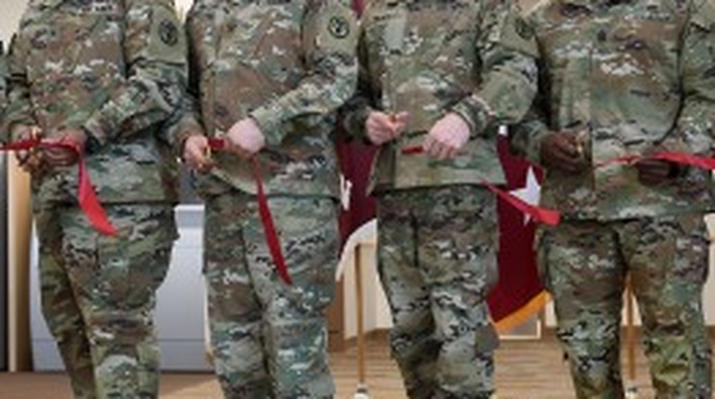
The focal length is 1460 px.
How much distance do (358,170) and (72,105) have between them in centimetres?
193

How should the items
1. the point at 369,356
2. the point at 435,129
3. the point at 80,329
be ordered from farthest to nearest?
the point at 369,356
the point at 80,329
the point at 435,129

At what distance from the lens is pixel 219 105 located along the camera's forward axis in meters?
3.86

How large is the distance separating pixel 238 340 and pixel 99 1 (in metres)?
0.99

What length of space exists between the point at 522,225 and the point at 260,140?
2.24m

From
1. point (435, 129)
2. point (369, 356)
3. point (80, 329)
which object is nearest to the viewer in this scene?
point (435, 129)

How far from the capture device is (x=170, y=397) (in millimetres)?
8024

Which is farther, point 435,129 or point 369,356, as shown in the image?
point 369,356

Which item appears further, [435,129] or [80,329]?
[80,329]

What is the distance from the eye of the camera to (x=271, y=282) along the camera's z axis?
3.78m

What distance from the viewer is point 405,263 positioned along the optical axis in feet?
12.5

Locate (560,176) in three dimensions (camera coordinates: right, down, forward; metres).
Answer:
(0.53, -0.06, 3.81)

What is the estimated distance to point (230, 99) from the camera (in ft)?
12.6

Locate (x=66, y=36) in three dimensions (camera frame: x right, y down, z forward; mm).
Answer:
(-787, -439, 3994)

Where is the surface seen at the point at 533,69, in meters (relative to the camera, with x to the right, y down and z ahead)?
(0.45, -0.33, 3.72)

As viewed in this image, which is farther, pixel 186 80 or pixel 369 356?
pixel 369 356

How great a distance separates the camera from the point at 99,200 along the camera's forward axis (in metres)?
3.88

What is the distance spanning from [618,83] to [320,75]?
762 millimetres

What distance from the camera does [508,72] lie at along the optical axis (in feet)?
12.0

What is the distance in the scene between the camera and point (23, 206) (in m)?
10.8

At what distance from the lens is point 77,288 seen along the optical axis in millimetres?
3959

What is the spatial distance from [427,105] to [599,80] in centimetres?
45

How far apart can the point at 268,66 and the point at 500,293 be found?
92.9 inches
